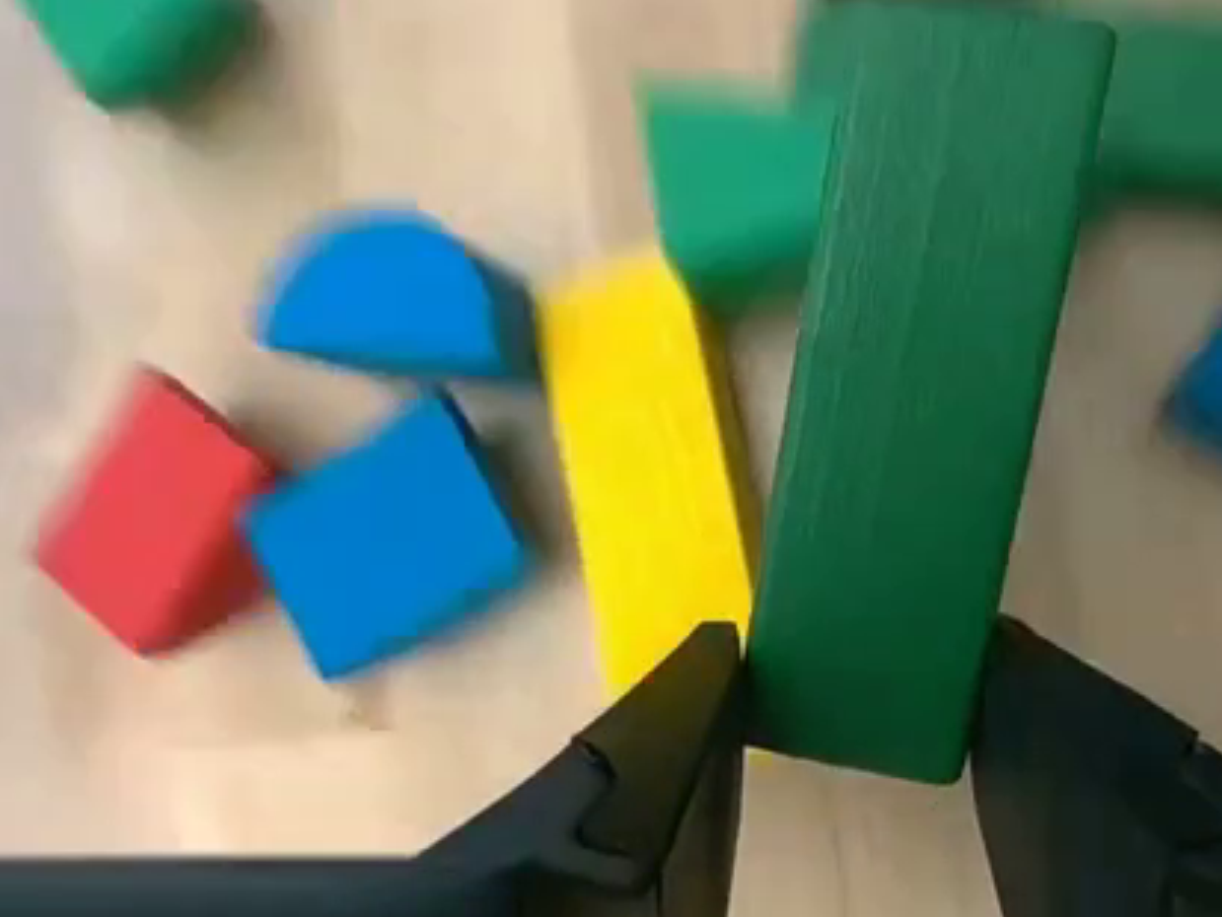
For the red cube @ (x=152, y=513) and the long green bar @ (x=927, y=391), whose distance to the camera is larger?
red cube
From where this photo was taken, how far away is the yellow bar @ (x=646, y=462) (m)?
0.135
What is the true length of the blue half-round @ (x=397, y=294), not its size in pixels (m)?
0.036
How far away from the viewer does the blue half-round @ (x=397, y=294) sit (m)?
0.133
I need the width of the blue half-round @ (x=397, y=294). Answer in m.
0.023
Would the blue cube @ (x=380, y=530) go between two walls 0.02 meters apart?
Nope
